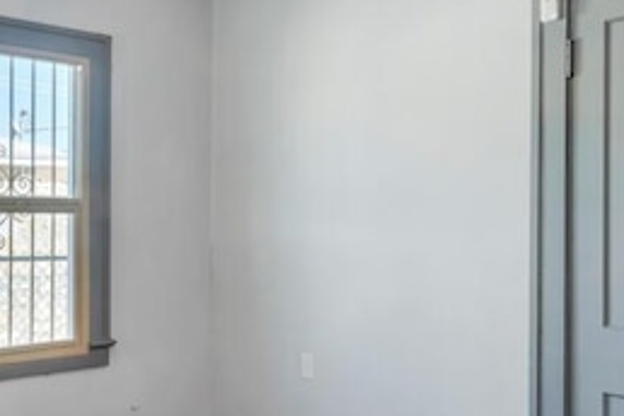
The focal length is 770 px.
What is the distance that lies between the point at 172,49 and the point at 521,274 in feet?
6.93

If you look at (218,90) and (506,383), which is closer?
(506,383)

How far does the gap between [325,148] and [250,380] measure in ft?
4.18

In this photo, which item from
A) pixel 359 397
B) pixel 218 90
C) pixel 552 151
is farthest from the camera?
pixel 218 90

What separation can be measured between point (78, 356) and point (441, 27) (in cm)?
217

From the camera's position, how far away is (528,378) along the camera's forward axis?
2.94 meters

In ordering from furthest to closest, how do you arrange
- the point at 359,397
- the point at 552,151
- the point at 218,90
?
the point at 218,90, the point at 359,397, the point at 552,151

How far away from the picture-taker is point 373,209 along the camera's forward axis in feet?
11.3

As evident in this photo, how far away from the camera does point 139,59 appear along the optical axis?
12.6ft

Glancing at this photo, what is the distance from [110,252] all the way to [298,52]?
1.34 m

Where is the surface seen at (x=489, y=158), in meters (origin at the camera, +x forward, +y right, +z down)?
(3.08, 0.65, -0.18)

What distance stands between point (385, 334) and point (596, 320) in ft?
2.94

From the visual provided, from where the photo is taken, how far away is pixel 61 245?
3.54m

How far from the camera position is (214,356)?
13.6 feet

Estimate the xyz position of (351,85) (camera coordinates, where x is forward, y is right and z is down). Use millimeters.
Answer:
(3565, 159, -545)

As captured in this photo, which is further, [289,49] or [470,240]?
[289,49]

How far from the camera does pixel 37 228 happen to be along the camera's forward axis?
3439 millimetres

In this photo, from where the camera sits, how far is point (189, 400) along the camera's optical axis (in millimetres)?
4039

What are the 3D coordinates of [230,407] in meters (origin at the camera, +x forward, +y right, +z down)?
(4.05, -0.44, 1.07)

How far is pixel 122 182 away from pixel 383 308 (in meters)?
1.41

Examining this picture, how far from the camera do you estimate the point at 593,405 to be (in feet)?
9.16

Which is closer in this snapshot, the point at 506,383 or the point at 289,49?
the point at 506,383

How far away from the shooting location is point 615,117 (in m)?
2.78
